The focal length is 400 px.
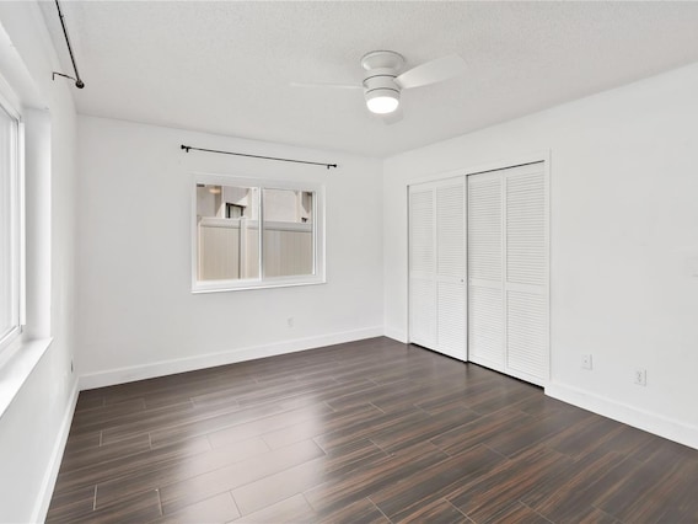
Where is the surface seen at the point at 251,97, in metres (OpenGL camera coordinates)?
(-0.76, 1.29, -3.20)

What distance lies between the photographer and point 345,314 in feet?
17.0

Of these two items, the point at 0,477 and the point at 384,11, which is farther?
the point at 384,11

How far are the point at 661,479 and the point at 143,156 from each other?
4.65 m

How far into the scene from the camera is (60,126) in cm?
262

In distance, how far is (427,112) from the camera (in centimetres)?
348

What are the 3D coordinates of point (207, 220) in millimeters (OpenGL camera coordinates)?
(-1500, 437, -4333)

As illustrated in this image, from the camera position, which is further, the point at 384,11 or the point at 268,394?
the point at 268,394

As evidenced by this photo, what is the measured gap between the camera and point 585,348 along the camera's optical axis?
10.4 feet

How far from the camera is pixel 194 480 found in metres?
2.29

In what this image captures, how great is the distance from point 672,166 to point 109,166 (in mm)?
4501

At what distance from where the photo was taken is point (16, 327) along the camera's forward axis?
2015 mm

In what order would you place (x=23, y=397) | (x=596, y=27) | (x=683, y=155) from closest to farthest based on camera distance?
1. (x=23, y=397)
2. (x=596, y=27)
3. (x=683, y=155)

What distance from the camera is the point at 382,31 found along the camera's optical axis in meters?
2.16

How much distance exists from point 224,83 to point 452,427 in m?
2.95

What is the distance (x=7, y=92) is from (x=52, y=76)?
1.92ft

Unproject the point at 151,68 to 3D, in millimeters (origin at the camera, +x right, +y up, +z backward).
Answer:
(-1295, 1274, -2703)

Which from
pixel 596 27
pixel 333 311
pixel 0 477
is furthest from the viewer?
pixel 333 311

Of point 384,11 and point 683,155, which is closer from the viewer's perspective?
point 384,11

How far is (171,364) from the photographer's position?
4063 mm

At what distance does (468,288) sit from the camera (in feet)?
14.2

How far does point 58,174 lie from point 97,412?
1.84 m

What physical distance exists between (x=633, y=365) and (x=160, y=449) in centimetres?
331
